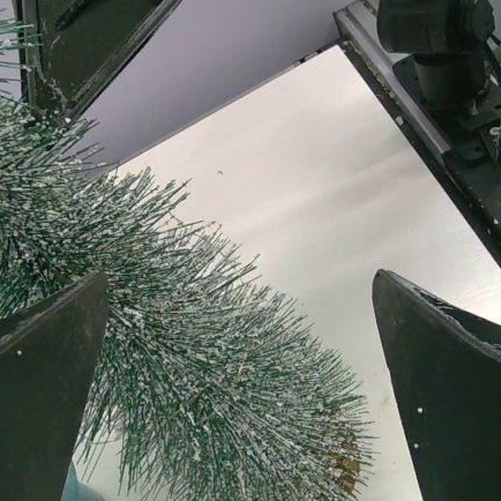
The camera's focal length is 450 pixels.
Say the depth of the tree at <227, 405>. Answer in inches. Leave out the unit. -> 8.1
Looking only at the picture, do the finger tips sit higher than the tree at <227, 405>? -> yes
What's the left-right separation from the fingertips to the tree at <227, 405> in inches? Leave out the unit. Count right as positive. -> -0.3
